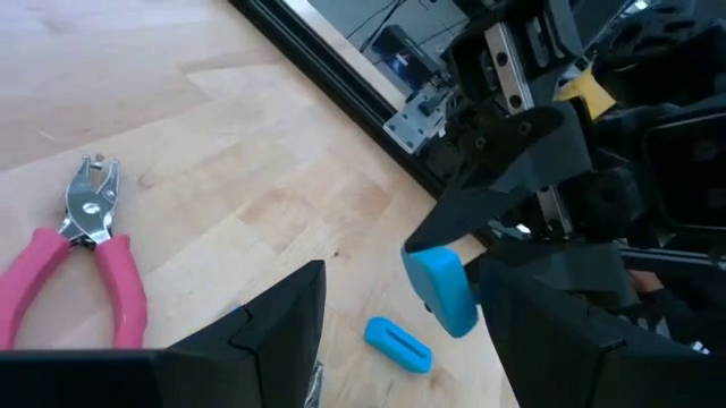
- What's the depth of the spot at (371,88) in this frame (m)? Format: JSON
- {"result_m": 0.498}
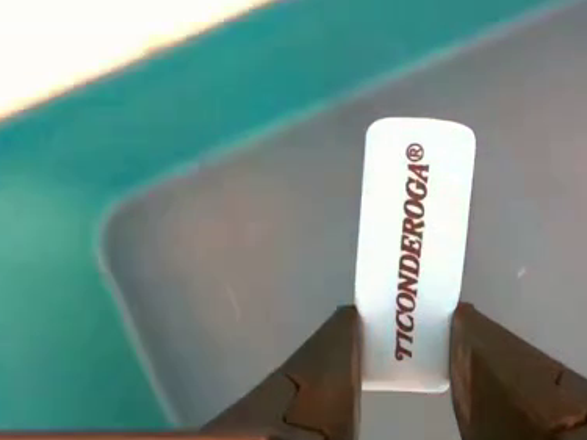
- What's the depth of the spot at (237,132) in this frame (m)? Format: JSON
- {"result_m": 0.166}
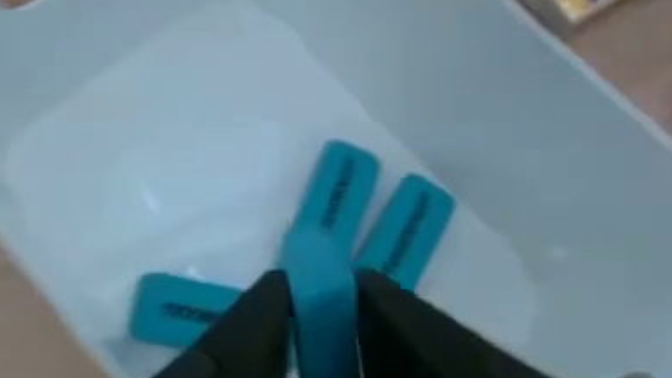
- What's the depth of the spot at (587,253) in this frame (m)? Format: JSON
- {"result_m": 0.193}
